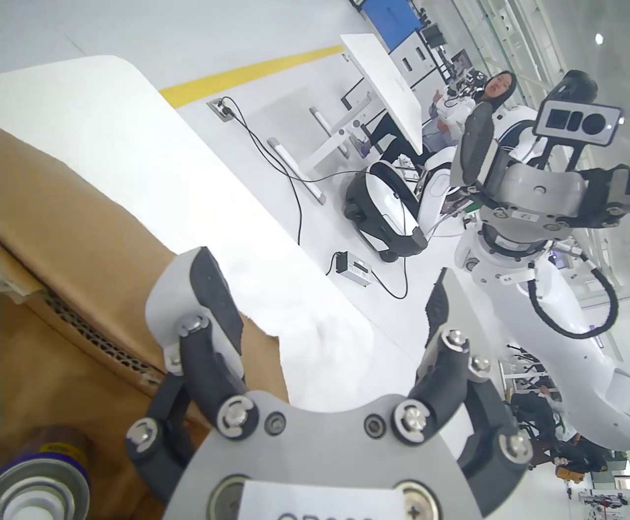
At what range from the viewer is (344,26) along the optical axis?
3.65 meters

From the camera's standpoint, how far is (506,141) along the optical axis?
3.873 feet

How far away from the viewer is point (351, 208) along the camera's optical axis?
5.280 feet

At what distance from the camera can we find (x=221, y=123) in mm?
1159

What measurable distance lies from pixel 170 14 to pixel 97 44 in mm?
613

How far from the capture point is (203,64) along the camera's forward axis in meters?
1.24

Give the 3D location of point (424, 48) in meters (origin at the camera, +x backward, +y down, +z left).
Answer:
(-1.965, -1.891, -0.908)

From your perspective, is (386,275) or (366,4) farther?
(366,4)

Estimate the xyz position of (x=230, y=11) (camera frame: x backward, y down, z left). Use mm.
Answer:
(-1614, -1867, 682)

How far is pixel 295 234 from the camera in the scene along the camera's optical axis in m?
1.22

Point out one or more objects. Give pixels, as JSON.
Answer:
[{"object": "cylindrical can", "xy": [43, 474]}]

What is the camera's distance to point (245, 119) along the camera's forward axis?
1311 millimetres

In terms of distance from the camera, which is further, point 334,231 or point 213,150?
point 334,231

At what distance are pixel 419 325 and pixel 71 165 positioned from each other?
2.20 meters

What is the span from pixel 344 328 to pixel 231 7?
98.89 inches

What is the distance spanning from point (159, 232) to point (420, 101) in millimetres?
2738

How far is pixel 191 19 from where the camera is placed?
1.30m

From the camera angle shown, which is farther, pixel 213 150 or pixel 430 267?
pixel 430 267
